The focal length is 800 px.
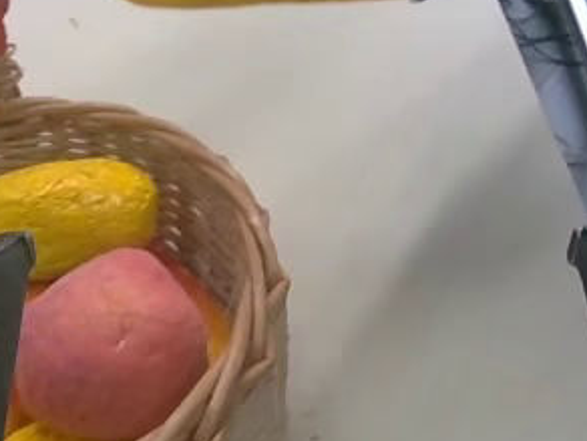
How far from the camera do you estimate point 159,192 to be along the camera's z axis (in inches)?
11.78

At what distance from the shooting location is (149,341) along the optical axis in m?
0.232

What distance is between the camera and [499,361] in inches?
12.94

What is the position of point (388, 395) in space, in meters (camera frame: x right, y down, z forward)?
(0.036, 0.067, 0.313)

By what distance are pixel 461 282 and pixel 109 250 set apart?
16.3 centimetres

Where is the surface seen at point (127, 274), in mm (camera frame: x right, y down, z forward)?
(-53, 17, 248)

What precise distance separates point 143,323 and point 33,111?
0.111 meters

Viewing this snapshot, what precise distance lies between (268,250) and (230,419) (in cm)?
5.6

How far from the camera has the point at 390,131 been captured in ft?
1.479

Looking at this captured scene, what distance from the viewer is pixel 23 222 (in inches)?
10.65

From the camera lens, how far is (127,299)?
23.8cm

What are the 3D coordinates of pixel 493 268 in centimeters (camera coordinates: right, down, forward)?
(8.9, 2.2, 37.0)

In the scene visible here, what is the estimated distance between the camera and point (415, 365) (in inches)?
12.77

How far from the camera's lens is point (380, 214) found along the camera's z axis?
1.295 ft

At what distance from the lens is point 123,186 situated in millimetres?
282
